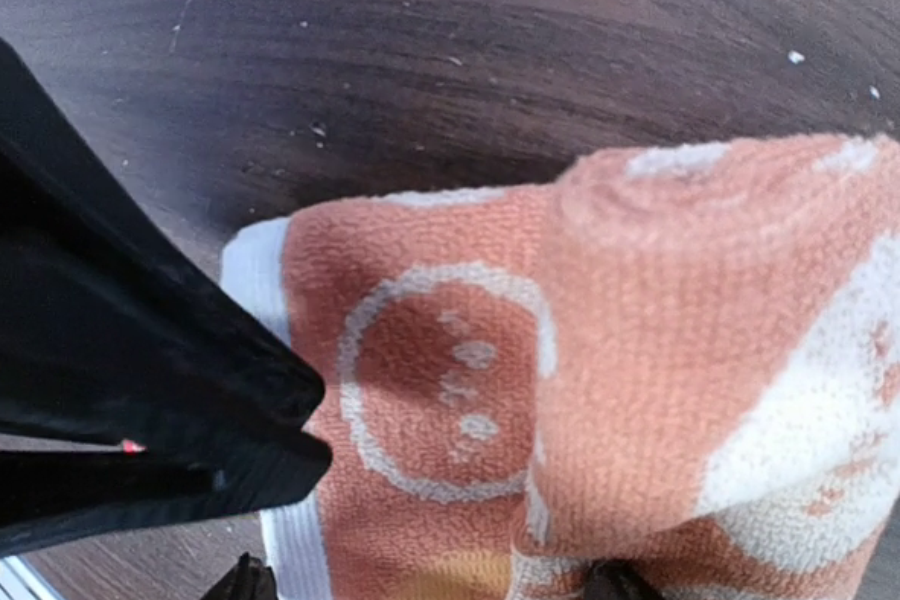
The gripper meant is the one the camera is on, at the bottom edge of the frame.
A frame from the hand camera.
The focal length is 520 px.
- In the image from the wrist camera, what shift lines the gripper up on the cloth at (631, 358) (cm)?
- Right by 2.5 cm and up by 5.6 cm.
